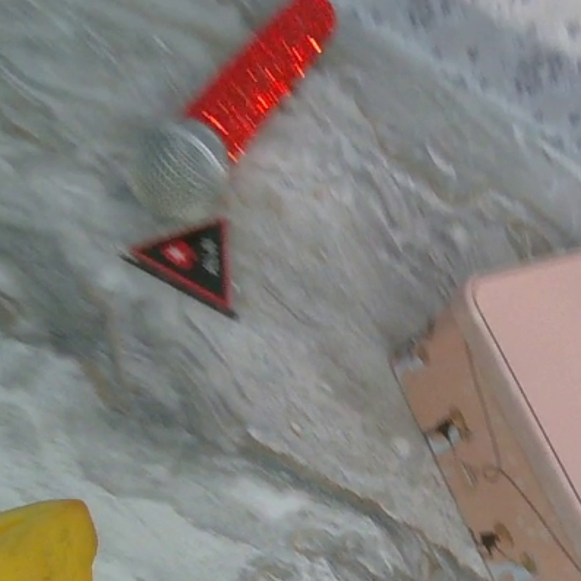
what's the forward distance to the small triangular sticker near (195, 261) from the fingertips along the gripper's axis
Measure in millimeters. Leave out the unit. 219
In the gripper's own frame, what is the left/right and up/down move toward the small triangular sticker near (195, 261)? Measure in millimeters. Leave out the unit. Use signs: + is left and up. [+94, -40]
